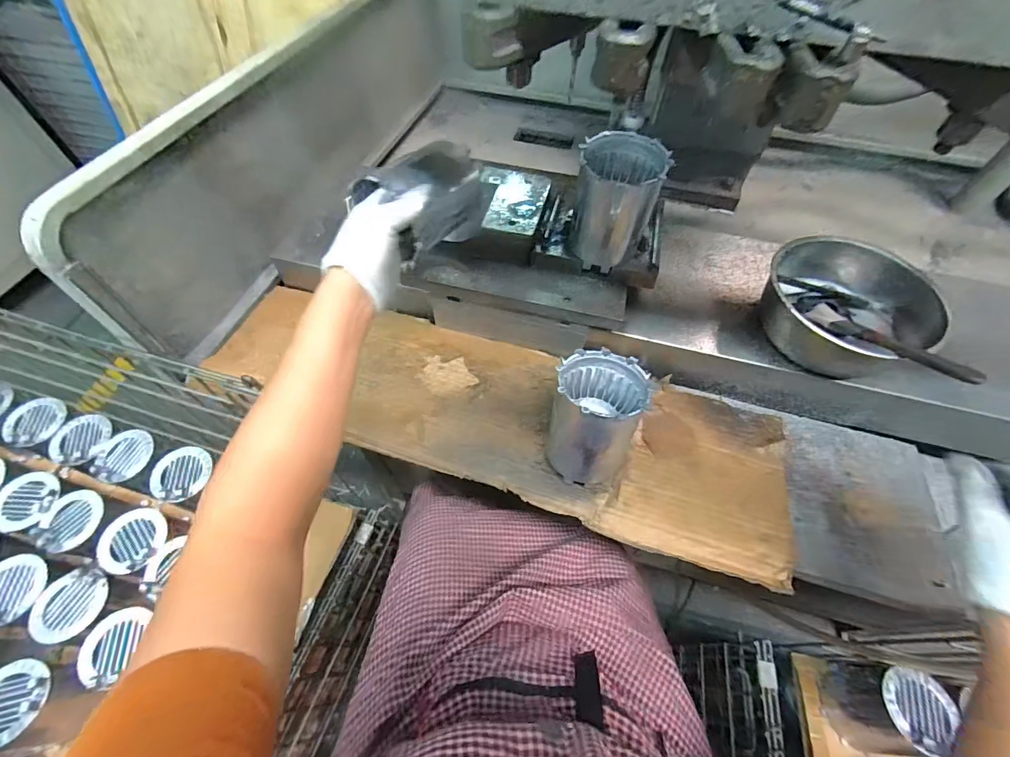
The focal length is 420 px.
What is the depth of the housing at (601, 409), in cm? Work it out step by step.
Opposite edges: (615, 354), (564, 480)
True size ≈ 14.9 cm
Apparent size = √((615 - 564)² + (480 - 354)²) = 136 px
Depth = focal length · true size / apparent size = 420 · 14.9 / 136 = 46.0 cm
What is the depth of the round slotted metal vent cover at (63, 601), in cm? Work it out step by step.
Opposite edges: (102, 572), (34, 640)
True size ≈ 13.1 cm
Apparent size = √((102 - 34)² + (640 - 572)²) = 96 px
Depth = focal length · true size / apparent size = 420 · 13.1 / 96 = 57.3 cm
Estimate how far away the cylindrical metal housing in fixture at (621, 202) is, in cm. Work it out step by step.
Opposite edges: (622, 130), (606, 273)
True size ≈ 16.9 cm
Apparent size = √((622 - 606)² + (273 - 130)²) = 144 px
Depth = focal length · true size / apparent size = 420 · 16.9 / 144 = 49.3 cm
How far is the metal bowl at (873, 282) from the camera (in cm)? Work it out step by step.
Opposite edges: (758, 307), (948, 307)
True size ≈ 23.3 cm
Apparent size = 948 - 758 = 190 px
Depth = focal length · true size / apparent size = 420 · 23.3 / 190 = 51.5 cm
